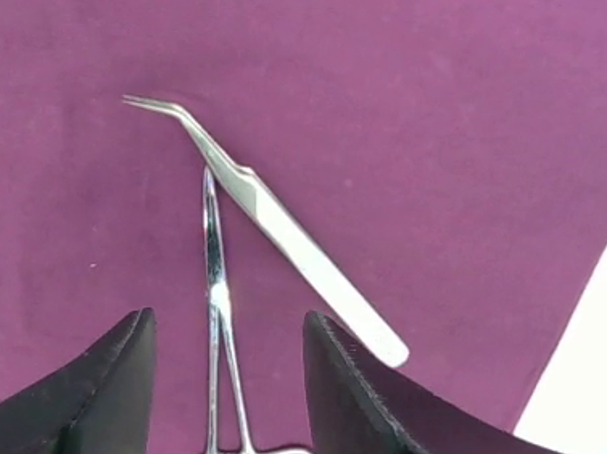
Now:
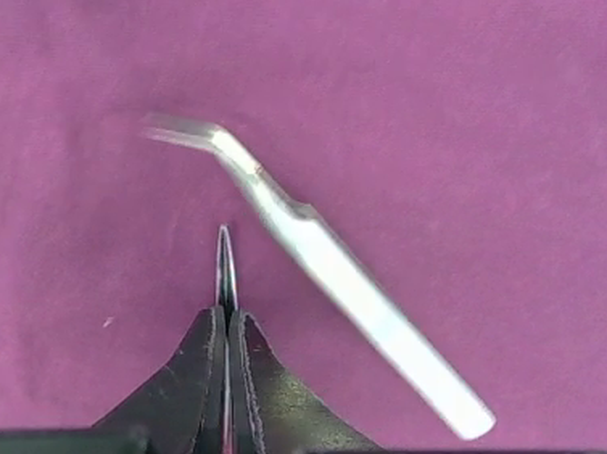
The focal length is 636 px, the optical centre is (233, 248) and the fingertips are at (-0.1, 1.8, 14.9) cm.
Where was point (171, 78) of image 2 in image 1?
[144, 67]
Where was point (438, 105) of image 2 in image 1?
[345, 88]
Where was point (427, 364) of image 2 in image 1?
[351, 300]
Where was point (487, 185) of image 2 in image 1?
[386, 151]
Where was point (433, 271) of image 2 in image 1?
[350, 220]
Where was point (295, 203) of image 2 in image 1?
[239, 164]
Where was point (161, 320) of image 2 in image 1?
[137, 262]
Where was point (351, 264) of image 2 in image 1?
[286, 214]
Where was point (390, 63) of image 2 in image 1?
[307, 56]
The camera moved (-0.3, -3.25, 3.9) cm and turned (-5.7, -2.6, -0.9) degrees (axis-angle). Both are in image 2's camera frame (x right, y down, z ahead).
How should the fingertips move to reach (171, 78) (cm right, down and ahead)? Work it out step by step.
Same point in image 1: (144, 67)
Lens distortion: small
Without the rotation = (144, 67) rotated by (5.7, 2.6, 0.9) degrees = (174, -4)
Parallax in y = -4 - 78 = -82 px
Pixels from centre = -4 - 248 = -252 px
Depth = (focal length * move down - pixels from centre * move ahead) / parallax = (636 * (-3.25) - (-252) * 3.9) / (-82) = (-2067 - (-982.8)) / (-82) = -1084.2 / (-82) = 13.2 cm
Right of the camera = (x - centre x) * depth / focal length = (171 - 233) * 13.2 / 636 = -1.3 cm
Down from the camera = (y - centre y) * depth / focal length = (78 - 248) * 13.2 / 636 = -3.5 cm
From the fingertips = (right, down, depth) - fingertips = (-1.3, -3.5, 13.2) - (-0.1, 1.8, 14.9) = (-1.2, -5.3, -1.7) cm
Between the fingers? no
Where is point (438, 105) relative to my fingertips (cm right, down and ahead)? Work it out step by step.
Same point in image 1: (345, 88)
Lens distortion: small
Without the rotation = (345, 88) rotated by (5.7, 2.6, 0.9) degrees = (382, 19)
Parallax in y = 19 - 105 = -86 px
Pixels from centre = 19 - 248 = -229 px
Depth = (focal length * move down - pixels from centre * move ahead) / parallax = (636 * (-3.25) - (-229) * 3.9) / (-86) = (-2067 - (-893.1)) / (-86) = -1173.9 / (-86) = 13.7 cm
Right of the camera = (x - centre x) * depth / focal length = (438 - 233) * 13.7 / 636 = 4.4 cm
Down from the camera = (y - centre y) * depth / focal length = (105 - 248) * 13.7 / 636 = -3.1 cm
From the fingertips = (right, down, depth) - fingertips = (4.4, -3.1, 13.7) - (-0.1, 1.8, 14.9) = (4.5, -4.9, -1.2) cm
Between the fingers? no
